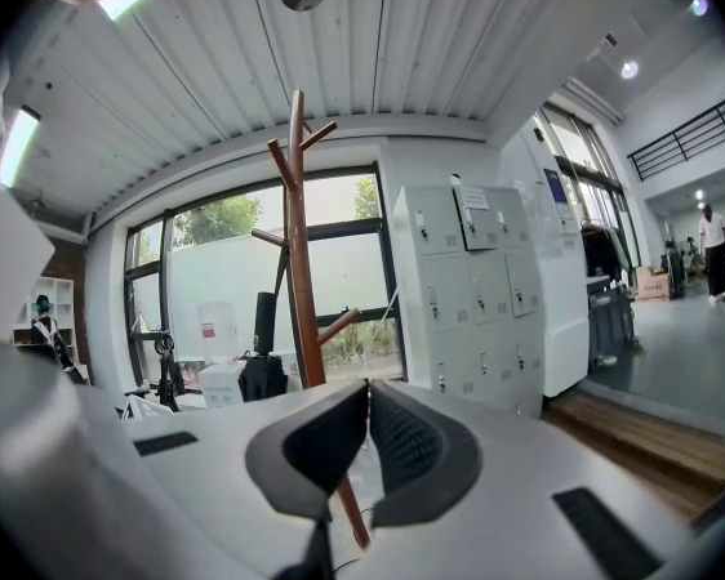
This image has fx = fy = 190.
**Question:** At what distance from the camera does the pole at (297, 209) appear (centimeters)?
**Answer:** The camera is 31.8 cm from the pole at (297, 209).

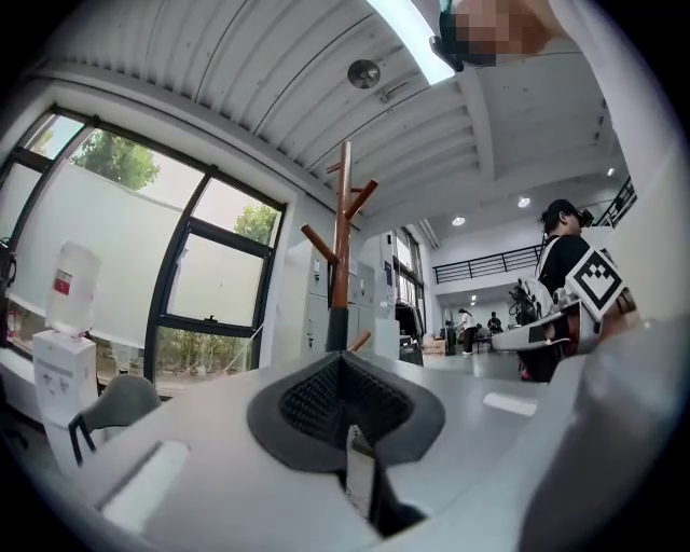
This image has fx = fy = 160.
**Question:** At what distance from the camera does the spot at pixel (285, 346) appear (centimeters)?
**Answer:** The camera is 108.1 cm from the spot at pixel (285, 346).

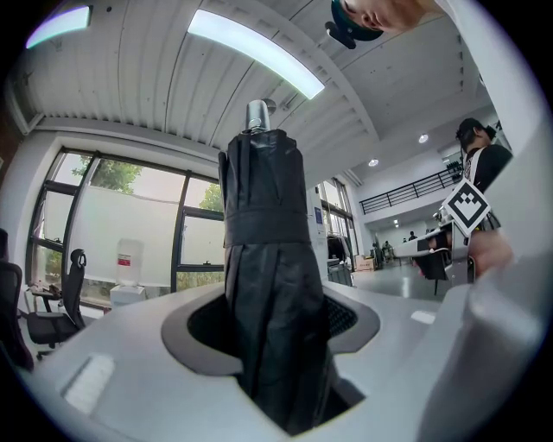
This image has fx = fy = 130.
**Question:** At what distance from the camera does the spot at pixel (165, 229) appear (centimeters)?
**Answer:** The camera is 147.4 cm from the spot at pixel (165, 229).

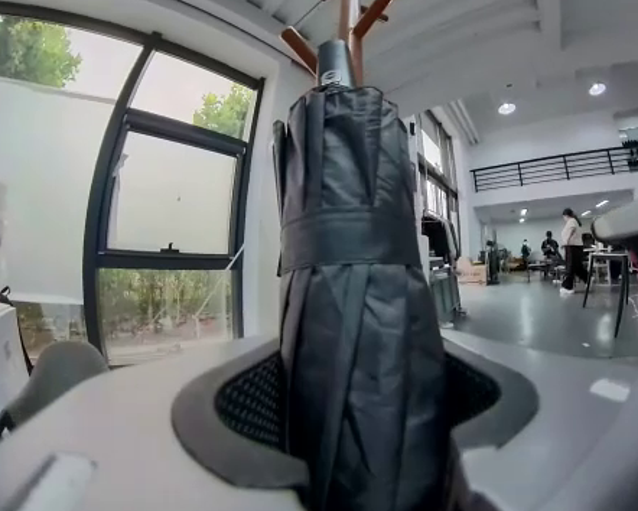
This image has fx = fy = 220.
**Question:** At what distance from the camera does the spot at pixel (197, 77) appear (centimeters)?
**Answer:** The camera is 122.2 cm from the spot at pixel (197, 77).

